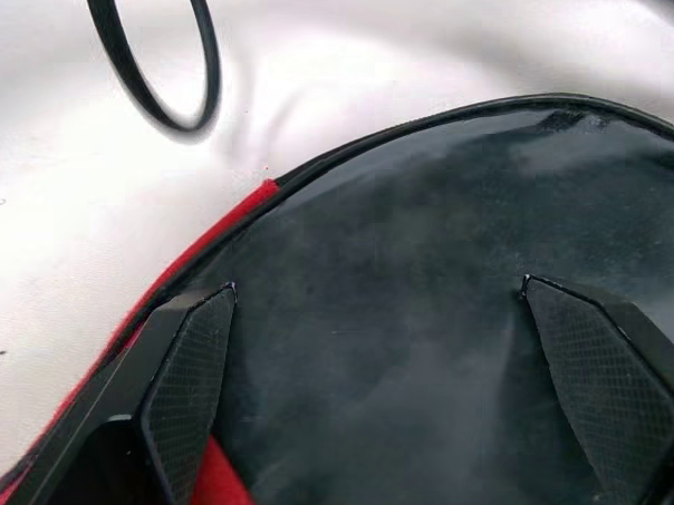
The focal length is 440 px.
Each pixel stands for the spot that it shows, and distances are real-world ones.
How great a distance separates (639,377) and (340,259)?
64 mm

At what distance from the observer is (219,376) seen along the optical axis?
3.40 inches

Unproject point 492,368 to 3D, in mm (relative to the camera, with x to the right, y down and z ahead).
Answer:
(34, 26, 96)

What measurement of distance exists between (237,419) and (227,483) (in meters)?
0.012

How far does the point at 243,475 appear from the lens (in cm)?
8.3

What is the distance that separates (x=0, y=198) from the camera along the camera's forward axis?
0.448 ft

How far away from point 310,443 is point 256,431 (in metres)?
0.011

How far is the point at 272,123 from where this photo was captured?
155 mm

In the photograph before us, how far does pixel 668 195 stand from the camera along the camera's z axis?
4.70 inches

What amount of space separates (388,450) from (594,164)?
0.323 feet

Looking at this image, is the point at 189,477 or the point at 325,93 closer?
the point at 189,477

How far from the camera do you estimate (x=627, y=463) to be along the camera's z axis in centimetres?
6.6

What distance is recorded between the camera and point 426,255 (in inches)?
4.32

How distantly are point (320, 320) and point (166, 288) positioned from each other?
37mm

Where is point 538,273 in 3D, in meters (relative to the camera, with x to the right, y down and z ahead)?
(0.049, 0.005, 0.107)

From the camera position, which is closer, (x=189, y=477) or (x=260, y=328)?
(x=189, y=477)

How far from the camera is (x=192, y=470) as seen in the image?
0.232 feet

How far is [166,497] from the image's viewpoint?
0.065m

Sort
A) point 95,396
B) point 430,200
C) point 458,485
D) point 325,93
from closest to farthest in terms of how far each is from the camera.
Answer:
point 95,396, point 458,485, point 430,200, point 325,93

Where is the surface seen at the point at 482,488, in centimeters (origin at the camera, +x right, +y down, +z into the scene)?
(2.8, 4.6, 8.4)

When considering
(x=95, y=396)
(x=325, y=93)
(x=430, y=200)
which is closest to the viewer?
(x=95, y=396)

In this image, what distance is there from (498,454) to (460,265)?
43 mm
